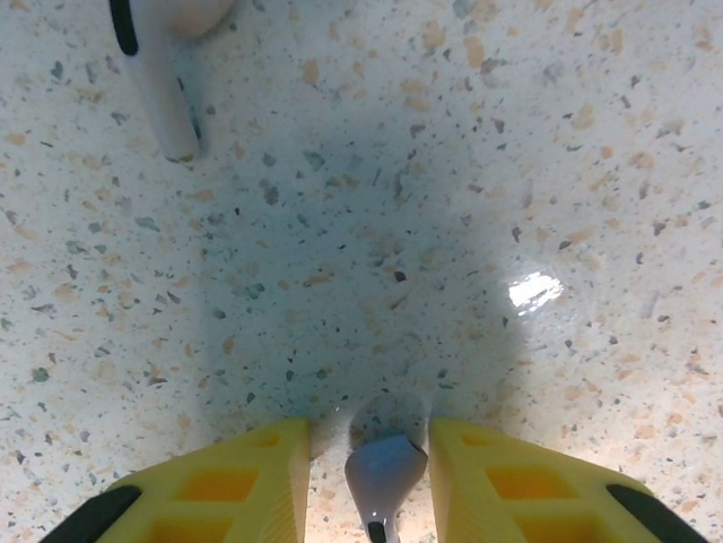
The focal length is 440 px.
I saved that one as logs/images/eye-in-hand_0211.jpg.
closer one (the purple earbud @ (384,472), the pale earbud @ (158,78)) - The pale earbud.
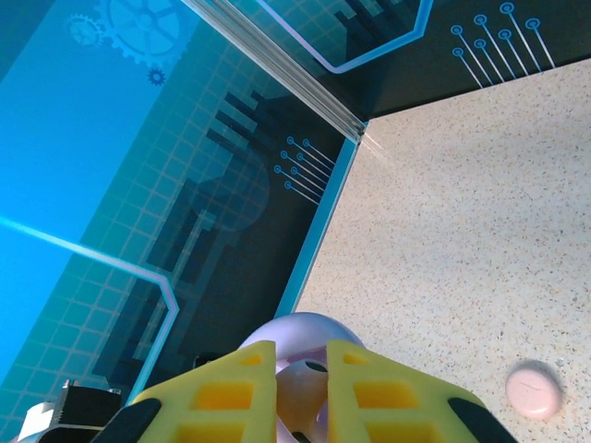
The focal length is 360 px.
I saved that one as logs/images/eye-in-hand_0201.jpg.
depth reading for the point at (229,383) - 7 centimetres.
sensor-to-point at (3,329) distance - 53 centimetres.
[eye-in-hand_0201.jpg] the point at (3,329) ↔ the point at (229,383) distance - 64 centimetres.
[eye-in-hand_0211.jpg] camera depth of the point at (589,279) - 8 centimetres.
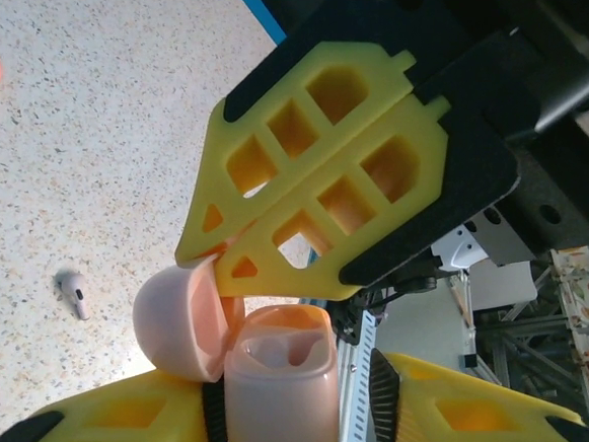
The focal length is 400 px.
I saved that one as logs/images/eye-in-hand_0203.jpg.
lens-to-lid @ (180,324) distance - 7 centimetres.
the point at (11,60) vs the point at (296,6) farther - The point at (296,6).
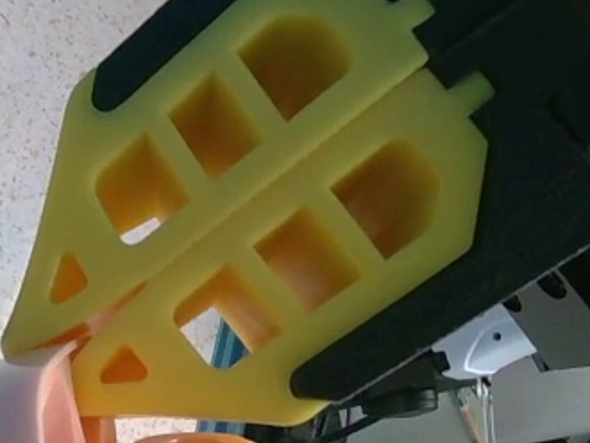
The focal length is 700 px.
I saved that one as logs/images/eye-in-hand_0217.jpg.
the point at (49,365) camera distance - 7 centimetres.
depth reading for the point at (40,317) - 8 centimetres.
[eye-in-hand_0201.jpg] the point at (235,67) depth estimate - 73 centimetres.
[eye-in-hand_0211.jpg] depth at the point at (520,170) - 7 centimetres.
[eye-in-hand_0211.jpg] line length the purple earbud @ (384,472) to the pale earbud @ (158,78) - 8 centimetres.
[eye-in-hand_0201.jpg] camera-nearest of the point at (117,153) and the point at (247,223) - The point at (117,153).
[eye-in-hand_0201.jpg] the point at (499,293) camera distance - 45 centimetres.
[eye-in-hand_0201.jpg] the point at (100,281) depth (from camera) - 61 centimetres.
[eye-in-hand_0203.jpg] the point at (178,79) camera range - 42 centimetres.
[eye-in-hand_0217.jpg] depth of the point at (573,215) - 8 centimetres.
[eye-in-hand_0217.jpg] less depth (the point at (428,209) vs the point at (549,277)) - The point at (428,209).
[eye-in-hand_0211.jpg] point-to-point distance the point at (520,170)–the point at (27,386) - 11 centimetres.
